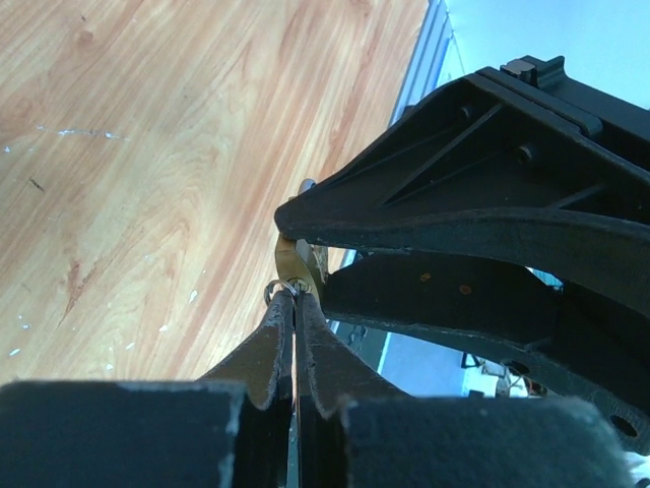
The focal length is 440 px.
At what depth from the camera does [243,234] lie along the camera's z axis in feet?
0.943

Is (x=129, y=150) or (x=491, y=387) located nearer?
(x=129, y=150)

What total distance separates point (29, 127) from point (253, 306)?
0.557ft

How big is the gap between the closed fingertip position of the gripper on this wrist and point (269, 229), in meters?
0.167

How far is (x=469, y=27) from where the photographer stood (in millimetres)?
642

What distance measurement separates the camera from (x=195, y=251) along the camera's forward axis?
0.832 ft

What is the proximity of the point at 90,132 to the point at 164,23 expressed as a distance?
7.7cm

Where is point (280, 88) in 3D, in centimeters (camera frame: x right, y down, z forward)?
(-3.2, -11.2, 31.7)

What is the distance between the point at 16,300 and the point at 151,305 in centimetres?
6.7

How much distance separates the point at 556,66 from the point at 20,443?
0.523 ft

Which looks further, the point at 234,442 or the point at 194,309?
the point at 194,309

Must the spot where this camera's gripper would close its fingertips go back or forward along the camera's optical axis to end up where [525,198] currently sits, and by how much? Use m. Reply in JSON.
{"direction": "back", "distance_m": 0.027}

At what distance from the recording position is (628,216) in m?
0.104

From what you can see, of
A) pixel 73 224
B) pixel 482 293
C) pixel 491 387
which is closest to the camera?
pixel 482 293

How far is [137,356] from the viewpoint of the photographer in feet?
0.730

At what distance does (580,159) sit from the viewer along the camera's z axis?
112 millimetres

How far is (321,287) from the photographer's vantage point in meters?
0.166

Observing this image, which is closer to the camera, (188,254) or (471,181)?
(471,181)

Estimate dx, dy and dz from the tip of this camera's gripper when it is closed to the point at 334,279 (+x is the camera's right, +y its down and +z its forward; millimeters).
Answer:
(14, -5, 32)

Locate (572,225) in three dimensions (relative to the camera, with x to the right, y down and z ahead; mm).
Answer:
(54, -4, 100)

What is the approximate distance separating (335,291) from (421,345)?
43.2cm

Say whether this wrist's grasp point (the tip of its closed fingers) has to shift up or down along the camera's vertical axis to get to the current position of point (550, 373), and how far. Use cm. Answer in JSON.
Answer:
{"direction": "down", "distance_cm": 2.2}

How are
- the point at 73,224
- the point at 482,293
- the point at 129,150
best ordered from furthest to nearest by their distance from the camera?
the point at 129,150 > the point at 73,224 > the point at 482,293

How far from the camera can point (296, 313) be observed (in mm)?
120

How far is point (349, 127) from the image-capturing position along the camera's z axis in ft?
1.319

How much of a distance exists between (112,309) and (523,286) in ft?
0.599

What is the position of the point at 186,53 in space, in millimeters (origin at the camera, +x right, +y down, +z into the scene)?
(-78, -107, 243)
